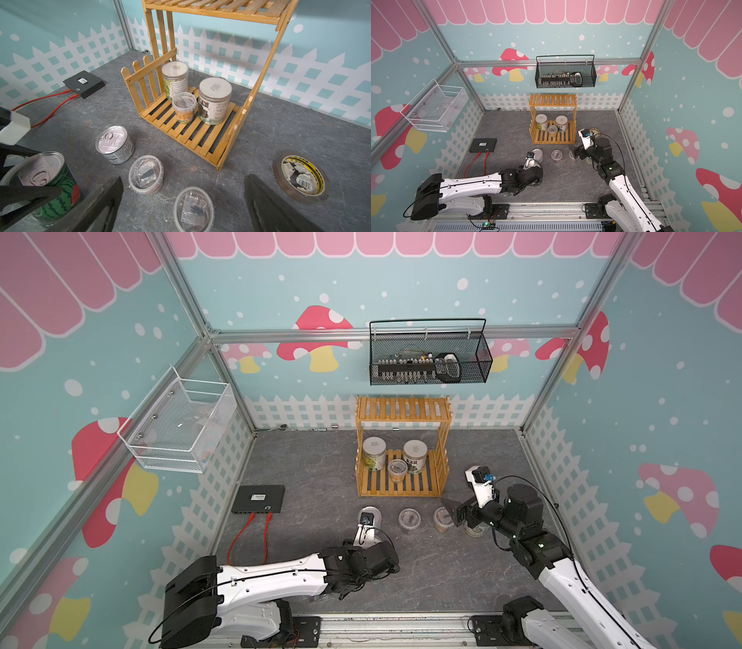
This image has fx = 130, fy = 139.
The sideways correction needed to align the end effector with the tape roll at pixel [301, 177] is 10.3 inches right.
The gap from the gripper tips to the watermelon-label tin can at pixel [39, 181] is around 10.2 inches.
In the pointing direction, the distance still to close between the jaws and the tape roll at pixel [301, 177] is 5.4 inches.
